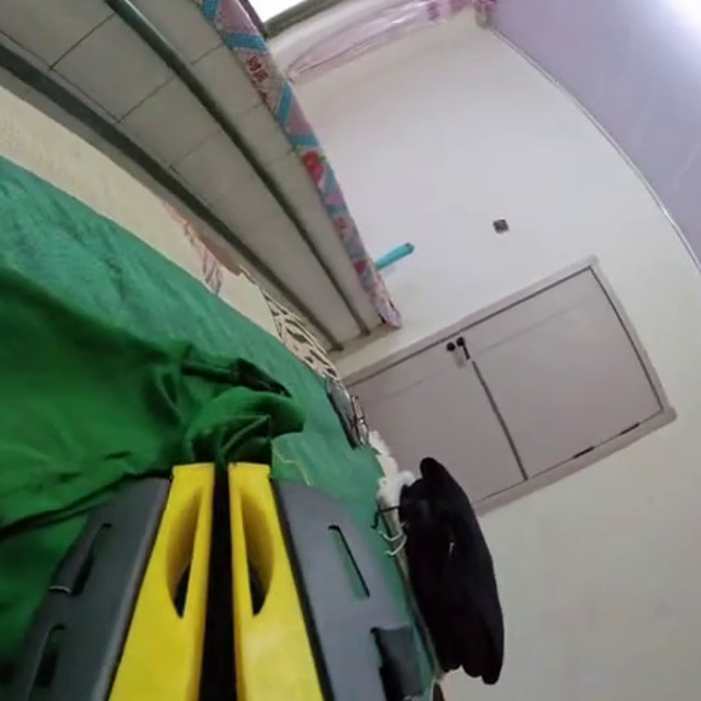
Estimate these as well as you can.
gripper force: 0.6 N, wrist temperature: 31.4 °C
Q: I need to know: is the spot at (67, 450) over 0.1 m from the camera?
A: Yes.
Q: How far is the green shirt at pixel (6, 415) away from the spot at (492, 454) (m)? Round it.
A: Roughly 2.8 m.
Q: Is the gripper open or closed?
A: Nearly closed
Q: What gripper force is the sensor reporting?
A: The reported gripper force is 0.6 N.
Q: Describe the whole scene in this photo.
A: A gripper with yellow and dark grey fingers is at a bunched green cloth lying on a green covered surface. A black piece of fabric lies near the edge of that surface, and a slatted or panelled frame is overhead. The view is tilted, with pale walls and a closed double-door cupboard in the background.
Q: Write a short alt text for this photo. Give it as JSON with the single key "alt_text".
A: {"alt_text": "Yellow and dark grey gripper fingers at a bunched green cloth, in a tilted view of a room with pale walls and a closed cupboard"}
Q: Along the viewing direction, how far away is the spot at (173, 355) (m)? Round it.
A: Roughly 0.3 m.
